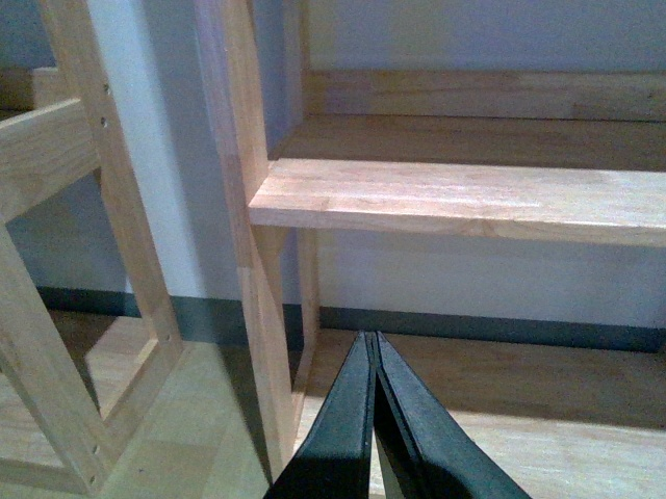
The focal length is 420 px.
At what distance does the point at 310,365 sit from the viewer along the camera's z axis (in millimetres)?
714

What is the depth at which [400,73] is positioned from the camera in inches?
21.05

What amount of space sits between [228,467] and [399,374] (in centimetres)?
65.4

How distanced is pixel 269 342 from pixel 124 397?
400 mm

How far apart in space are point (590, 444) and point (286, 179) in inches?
23.06

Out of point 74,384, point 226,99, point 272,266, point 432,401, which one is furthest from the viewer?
point 74,384

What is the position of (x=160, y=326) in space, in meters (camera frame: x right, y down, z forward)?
(-0.321, 0.136, 0.770)

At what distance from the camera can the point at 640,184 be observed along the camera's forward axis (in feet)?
1.215

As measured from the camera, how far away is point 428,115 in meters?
0.558

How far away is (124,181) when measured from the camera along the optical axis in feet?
2.030

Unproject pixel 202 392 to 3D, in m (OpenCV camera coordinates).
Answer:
(-0.233, 0.248, 0.738)

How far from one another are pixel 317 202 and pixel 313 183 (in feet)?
0.126

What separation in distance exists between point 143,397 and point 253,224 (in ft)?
1.728

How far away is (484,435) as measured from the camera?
609 mm

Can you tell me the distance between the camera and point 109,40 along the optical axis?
22.74 inches

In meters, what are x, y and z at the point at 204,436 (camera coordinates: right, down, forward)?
(-0.210, 0.298, 0.673)

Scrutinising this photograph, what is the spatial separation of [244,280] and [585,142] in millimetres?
407

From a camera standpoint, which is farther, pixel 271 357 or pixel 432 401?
pixel 271 357

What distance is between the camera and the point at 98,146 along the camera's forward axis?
56.4cm

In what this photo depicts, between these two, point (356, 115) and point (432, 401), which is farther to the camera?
point (356, 115)

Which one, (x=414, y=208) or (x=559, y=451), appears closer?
(x=414, y=208)

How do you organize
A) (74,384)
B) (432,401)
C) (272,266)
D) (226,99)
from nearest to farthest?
1. (432,401)
2. (226,99)
3. (272,266)
4. (74,384)

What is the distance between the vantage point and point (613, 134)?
48.8 centimetres
